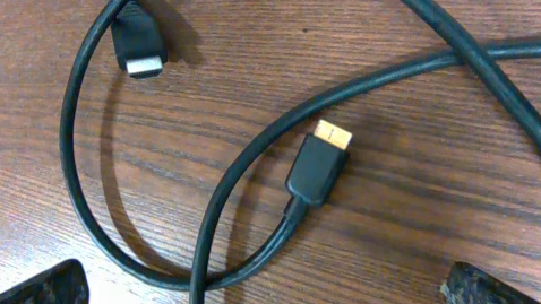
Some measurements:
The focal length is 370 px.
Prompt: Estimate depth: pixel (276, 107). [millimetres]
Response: 146 millimetres.

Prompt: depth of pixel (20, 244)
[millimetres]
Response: 184 millimetres.

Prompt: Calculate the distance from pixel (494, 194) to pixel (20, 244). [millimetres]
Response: 211 millimetres.

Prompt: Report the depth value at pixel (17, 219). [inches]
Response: 7 inches.

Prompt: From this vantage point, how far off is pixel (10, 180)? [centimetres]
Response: 19 centimetres.

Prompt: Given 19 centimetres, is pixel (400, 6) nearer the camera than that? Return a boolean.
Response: True

